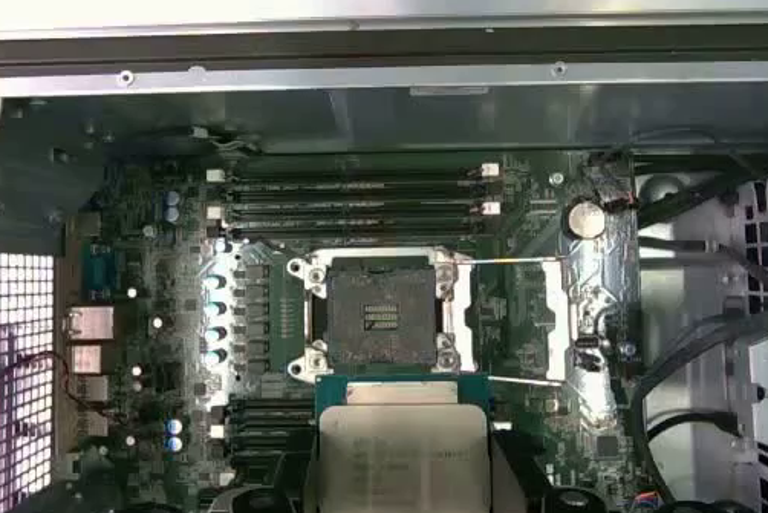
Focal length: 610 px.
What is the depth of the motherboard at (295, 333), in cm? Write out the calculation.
Actual size ≈ 30.2 cm
Edges: (67, 338), (637, 326)
Apparent size = √((637 - 67)² + (338 - 326)²) = 570 px
Depth = focal length · actual size / apparent size = 610 · 30.2 / 570 = 32.3 cm
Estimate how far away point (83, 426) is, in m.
0.318
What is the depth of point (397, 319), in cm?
32.9
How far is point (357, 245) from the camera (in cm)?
33.7
